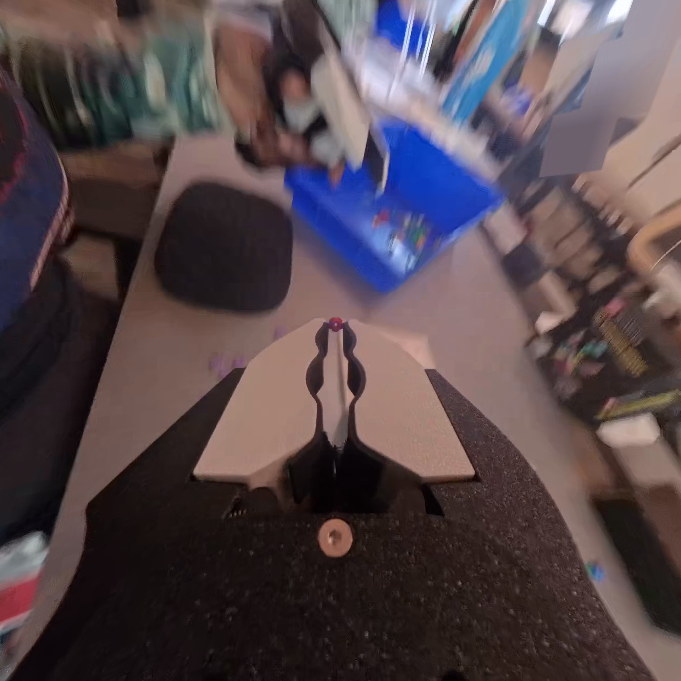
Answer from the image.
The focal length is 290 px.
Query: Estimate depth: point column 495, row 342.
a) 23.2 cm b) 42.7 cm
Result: b)
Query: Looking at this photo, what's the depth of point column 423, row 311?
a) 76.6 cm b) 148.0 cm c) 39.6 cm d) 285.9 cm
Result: c)
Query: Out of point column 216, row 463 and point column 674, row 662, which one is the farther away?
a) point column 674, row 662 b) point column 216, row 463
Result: a)
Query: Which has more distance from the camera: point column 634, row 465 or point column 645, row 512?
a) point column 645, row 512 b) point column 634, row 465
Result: b)
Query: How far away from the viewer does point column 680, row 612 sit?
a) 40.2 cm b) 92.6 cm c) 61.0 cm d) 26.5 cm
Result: d)
